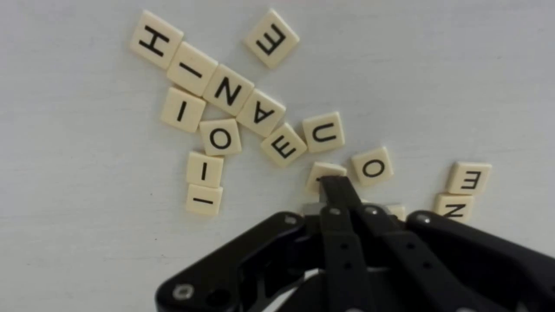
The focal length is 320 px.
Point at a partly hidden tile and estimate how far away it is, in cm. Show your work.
Location: (328, 171)
Edge pixels: (305, 185), (336, 164)
Apparent size = √((336 − 305)² + (185 − 164)²) = 37 px
Physical size ≈ 2.1 cm
Distance = focal length × physical size ÷ apparent size = 320 × 2.1 ÷ 37 = 18.2 cm
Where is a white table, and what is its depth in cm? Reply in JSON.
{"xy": [78, 251], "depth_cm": 20.1}
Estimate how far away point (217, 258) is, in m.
0.098
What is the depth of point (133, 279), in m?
0.212
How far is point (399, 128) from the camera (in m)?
0.162
